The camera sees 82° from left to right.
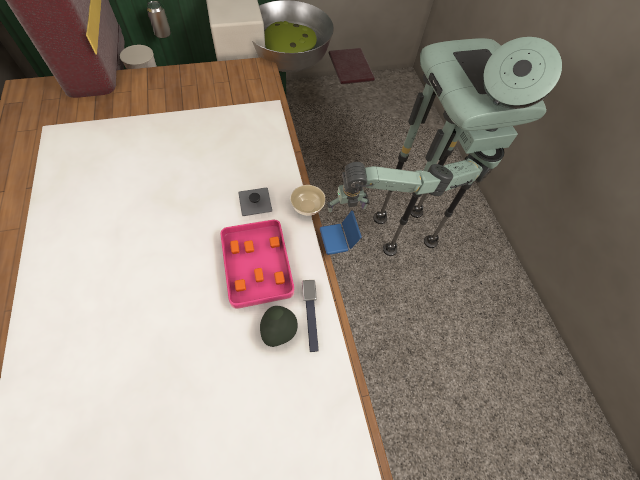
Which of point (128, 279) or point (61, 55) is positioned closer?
point (128, 279)

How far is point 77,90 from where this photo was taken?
1.969 m

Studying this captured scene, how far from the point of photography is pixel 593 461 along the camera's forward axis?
6.349ft

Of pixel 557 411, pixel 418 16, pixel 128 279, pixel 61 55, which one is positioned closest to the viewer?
pixel 128 279

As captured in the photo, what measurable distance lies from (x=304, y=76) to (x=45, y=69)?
190.9cm

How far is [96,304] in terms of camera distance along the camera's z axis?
4.738ft

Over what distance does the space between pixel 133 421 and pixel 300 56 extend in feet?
6.619

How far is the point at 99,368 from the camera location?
1.331 meters

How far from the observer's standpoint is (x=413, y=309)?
2.288 m

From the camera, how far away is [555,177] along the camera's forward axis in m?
2.096

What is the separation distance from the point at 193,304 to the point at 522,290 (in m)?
2.040

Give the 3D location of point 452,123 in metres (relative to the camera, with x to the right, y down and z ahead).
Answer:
(0.532, -0.468, 1.485)

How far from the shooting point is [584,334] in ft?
6.849

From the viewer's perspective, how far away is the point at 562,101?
77.41 inches

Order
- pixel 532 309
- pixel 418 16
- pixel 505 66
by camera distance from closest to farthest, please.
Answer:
pixel 505 66 < pixel 532 309 < pixel 418 16

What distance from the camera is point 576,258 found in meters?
2.052

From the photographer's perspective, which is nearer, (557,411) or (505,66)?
(505,66)

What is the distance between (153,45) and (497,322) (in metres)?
2.885

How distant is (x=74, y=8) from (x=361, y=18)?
205.2cm

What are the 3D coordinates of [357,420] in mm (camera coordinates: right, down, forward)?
(132, 634, 1299)

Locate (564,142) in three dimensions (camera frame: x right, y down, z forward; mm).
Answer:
(1320, -526, 1998)

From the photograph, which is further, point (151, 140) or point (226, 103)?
point (226, 103)

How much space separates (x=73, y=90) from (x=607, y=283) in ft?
9.709
